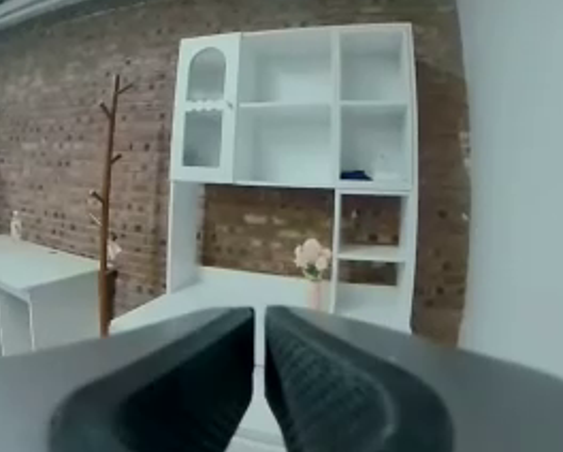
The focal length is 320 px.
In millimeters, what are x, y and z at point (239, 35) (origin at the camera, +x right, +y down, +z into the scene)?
(-170, -795, 1178)

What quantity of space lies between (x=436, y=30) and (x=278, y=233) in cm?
126.9

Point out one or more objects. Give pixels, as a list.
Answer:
- white cabinet (291,182)

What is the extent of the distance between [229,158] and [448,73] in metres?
1.107

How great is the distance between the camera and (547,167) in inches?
30.16

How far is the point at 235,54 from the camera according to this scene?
3.910 ft

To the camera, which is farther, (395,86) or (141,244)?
(141,244)

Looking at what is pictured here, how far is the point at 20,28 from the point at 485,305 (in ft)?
11.998

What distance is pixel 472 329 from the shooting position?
4.307ft

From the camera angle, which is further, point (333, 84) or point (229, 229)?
point (229, 229)

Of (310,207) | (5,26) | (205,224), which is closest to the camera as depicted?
(310,207)

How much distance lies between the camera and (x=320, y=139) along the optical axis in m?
1.407

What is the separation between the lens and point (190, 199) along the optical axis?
1497mm

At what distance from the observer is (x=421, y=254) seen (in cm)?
145.6

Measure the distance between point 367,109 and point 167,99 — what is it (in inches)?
43.85

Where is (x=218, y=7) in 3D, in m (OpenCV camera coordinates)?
(-0.349, -1.221, 1.510)

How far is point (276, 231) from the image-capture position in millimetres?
1575

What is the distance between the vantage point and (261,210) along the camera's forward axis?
158.1 cm
